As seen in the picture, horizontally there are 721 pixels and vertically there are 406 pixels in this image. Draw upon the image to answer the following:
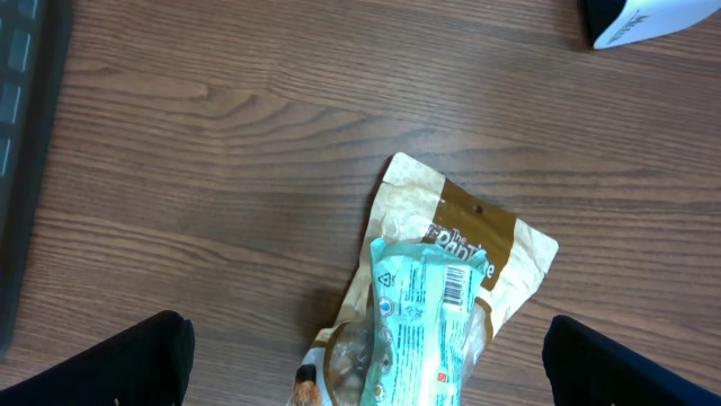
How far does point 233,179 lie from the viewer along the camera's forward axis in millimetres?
297

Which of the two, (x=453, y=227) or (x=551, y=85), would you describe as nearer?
(x=453, y=227)

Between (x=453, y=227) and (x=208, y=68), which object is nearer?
(x=453, y=227)

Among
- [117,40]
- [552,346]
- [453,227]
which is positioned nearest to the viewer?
[552,346]

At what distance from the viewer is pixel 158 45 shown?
296mm

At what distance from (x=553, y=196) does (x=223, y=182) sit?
269 millimetres

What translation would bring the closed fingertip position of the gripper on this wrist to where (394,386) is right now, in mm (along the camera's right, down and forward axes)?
(21, 83, 137)

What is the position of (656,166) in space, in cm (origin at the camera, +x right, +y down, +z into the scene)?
(24.1, -3.1, 29.7)

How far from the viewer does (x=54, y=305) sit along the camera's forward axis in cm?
29.8

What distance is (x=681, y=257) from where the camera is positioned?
0.297 metres

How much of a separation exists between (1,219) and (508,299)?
1.289 feet

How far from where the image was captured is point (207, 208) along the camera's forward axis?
0.297 m

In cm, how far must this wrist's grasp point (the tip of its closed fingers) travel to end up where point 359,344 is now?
17.9

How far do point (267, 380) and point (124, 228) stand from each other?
0.171m

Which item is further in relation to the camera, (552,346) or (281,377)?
(281,377)

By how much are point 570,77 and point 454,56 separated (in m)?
0.097

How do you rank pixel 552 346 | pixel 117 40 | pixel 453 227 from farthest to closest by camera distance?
pixel 117 40 → pixel 453 227 → pixel 552 346

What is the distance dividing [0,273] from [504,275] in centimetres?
39.1

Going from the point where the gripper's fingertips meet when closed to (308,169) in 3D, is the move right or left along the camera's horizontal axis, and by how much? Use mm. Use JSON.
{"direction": "left", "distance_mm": 43}

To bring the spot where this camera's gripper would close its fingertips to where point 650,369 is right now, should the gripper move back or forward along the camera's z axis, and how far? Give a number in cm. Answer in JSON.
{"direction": "back", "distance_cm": 3.0}

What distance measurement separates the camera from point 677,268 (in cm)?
29.7

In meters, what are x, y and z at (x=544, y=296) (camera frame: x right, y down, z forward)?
(0.149, 0.075, 0.297)

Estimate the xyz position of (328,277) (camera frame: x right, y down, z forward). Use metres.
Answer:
(-0.028, 0.060, 0.297)

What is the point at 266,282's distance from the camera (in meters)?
0.297

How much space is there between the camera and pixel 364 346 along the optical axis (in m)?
0.259

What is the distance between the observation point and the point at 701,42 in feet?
0.976

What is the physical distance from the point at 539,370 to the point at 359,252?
0.579ft
